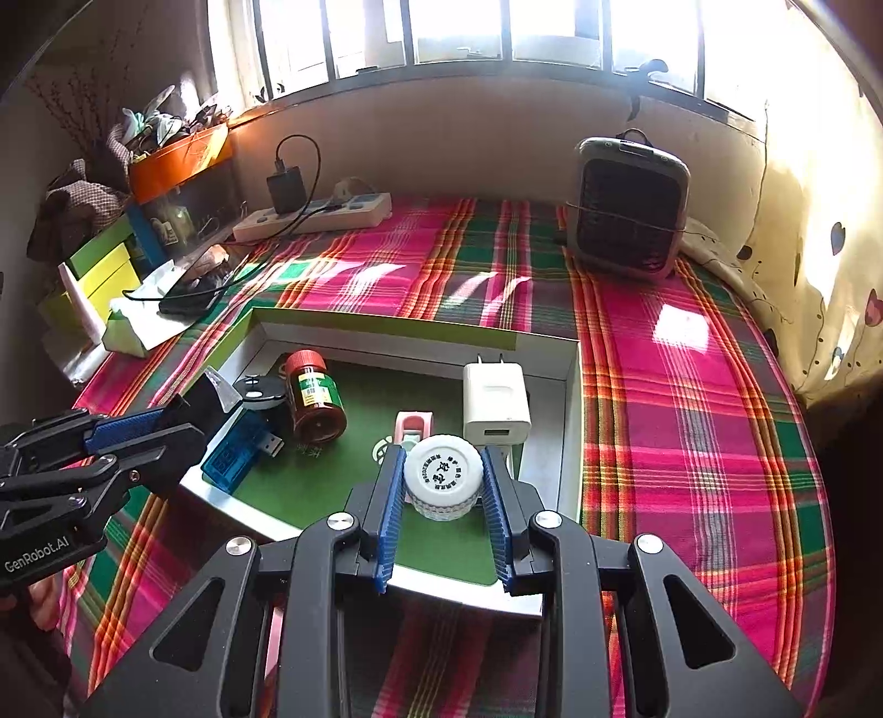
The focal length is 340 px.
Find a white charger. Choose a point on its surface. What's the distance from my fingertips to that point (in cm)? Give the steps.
Where the fingertips would meet: pixel (442, 464), depth ~ 12.9 cm
White charger: pixel (495, 404), depth ~ 16.4 cm
Forward = object depth - fingertip depth = 16.4 - 12.9 = 3.5 cm
Right of the fingertips ~ 2.7 cm
Down from the fingertips ~ -2.0 cm
Straight-line distance = sqrt(forward**2 + right**2 + down**2) = sqrt(3.5**2 + 2.7**2 + (-2.0)**2) = 4.9 cm
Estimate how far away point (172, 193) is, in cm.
39.6
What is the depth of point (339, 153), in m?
0.465
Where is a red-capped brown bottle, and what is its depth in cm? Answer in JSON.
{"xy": [315, 398], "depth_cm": 17.5}
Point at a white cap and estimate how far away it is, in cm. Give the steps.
Position in the image: (443, 467)
Edge pixels: (443, 434), (443, 521)
Apparent span = 521 - 434 = 87 px
Real span ~ 3.0 cm
Distance from the camera = focal length * real span / apparent span = 340 * 3.0 / 87 = 11.7 cm
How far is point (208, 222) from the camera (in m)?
0.506
